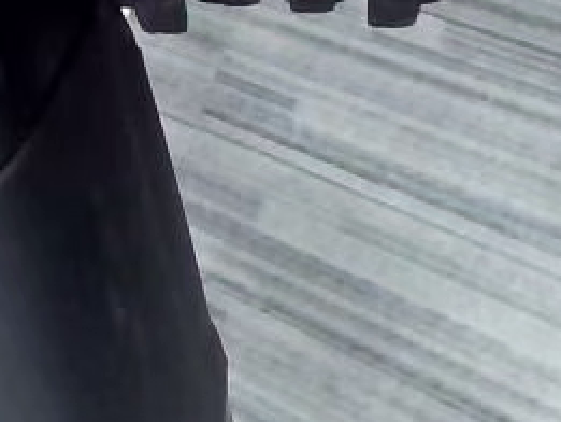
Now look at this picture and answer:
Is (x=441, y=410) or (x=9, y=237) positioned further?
(x=441, y=410)

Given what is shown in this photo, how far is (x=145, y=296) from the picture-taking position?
0.068 m

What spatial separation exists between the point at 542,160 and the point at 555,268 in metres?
0.090

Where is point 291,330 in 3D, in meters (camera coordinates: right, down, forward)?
(0.009, 0.112, 0.624)

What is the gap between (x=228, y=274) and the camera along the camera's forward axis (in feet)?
2.081

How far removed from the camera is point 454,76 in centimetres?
57.4

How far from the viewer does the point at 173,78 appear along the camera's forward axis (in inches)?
25.01

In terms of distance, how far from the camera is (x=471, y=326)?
0.588 metres

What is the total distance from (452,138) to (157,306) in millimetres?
539

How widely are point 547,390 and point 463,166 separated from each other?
7.70 inches

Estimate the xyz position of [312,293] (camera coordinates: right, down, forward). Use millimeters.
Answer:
(29, 77, 617)

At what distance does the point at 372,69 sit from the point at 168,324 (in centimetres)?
54.4

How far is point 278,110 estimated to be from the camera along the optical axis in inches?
24.13

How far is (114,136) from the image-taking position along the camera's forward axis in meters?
0.062

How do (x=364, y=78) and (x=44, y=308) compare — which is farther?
(x=364, y=78)

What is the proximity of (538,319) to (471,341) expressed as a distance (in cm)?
5.7

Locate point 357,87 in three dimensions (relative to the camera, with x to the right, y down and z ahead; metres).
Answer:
(0.071, -0.113, 0.594)

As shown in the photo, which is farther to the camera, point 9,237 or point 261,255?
point 261,255

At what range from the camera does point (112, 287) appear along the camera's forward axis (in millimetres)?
62

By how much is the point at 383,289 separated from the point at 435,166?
11.9 cm

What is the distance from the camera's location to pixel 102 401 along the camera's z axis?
0.062 m
